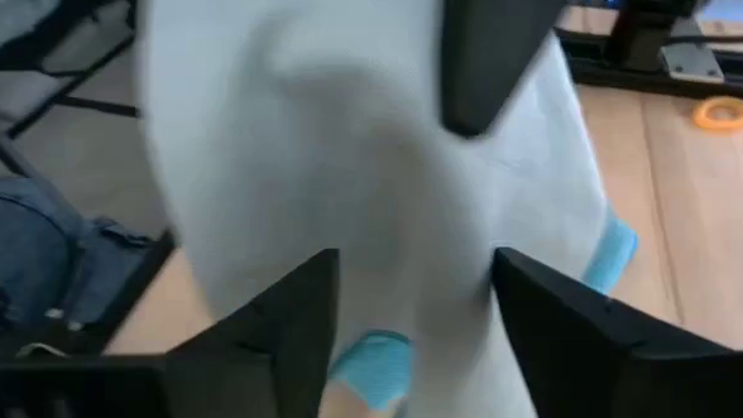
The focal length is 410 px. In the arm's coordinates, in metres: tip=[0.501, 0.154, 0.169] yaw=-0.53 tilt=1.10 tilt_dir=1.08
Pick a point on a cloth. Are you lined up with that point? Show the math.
Cloth: at (401, 203)
Going straight down, the gripper lands at: (425, 270)
Gap right in the picture: about -0.005 m
Gap up in the picture: about 0.007 m
Picture right, in the arm's axes = (cos(yaw), sin(yaw)) = (cos(-0.53), sin(-0.53)) = (0.863, -0.506)
Picture up, in the arm's axes = (-sin(yaw), cos(yaw)) = (0.506, 0.863)
Move = gap right * picture right + gap up * picture up = -0.005 * (0.863, -0.506) + 0.007 * (0.506, 0.863) = (-0.001, 0.009) m
Goal = tip + move = (0.501, 0.154) + (-0.001, 0.009) = (0.500, 0.163) m
Length of the move = sqrt((-0.001)^2 + 0.009^2) = 0.009 m
Lined up (within 0.02 m)? 0.009 < 0.02, so yes
